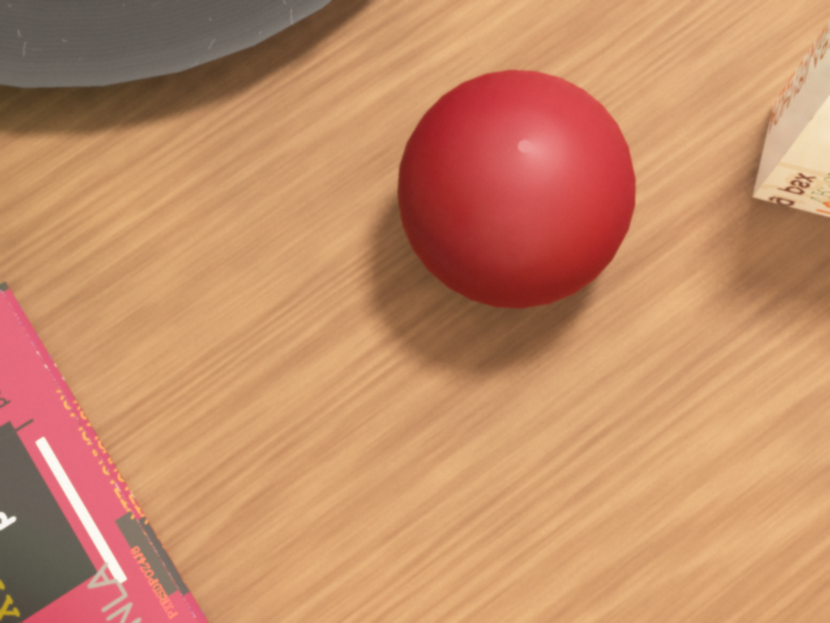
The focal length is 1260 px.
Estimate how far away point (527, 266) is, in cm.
28.0
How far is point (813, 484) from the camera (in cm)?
31.2
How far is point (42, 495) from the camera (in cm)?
29.7
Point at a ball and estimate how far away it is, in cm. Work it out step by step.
Pixel: (516, 189)
Endpoints: (460, 293), (572, 83)
Apparent size = √((572 - 460)² + (293 - 83)²) = 238 px
True size ≈ 5.4 cm
Depth = focal length · true size / apparent size = 1260 · 5.4 / 238 = 28.6 cm
